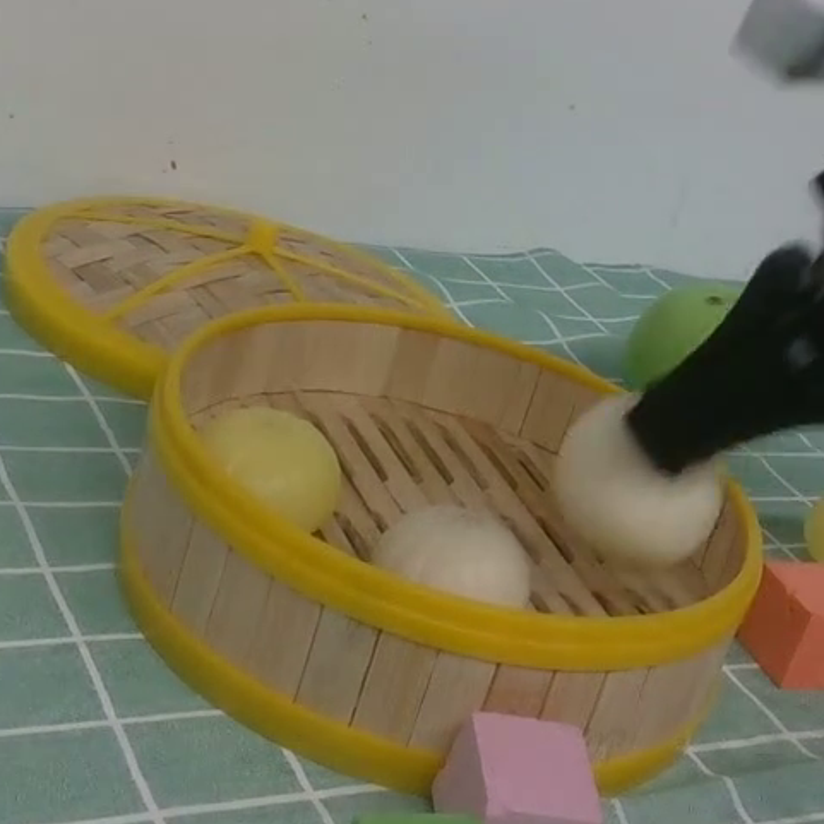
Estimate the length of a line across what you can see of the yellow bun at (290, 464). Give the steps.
Real size: about 4.8 cm
Opposite edges: (220, 414), (338, 499)
Size in pixels = sqrt((338 - 220)^2 + (499 - 414)^2) = 145 px
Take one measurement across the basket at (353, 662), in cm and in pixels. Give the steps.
Real size: about 19.5 cm
Opposite edges: (143, 458), (721, 658)
Size in pixels = sqrt((721 - 143)^2 + (658 - 458)^2) = 612 px
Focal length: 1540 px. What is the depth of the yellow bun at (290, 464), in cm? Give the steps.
Distance = focal length * real size / size in pixels = 1540 * 4.8 / 145 = 51.0 cm
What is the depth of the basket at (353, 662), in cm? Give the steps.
Distance = focal length * real size / size in pixels = 1540 * 19.5 / 612 = 49.1 cm
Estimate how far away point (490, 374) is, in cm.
63.9
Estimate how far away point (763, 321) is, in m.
0.466
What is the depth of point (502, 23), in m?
0.871
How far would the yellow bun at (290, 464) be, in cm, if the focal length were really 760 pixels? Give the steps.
Distance = focal length * real size / size in pixels = 760 * 4.8 / 145 = 25.2 cm
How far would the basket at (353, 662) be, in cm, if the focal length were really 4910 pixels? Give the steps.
Distance = focal length * real size / size in pixels = 4910 * 19.5 / 612 = 156.4 cm
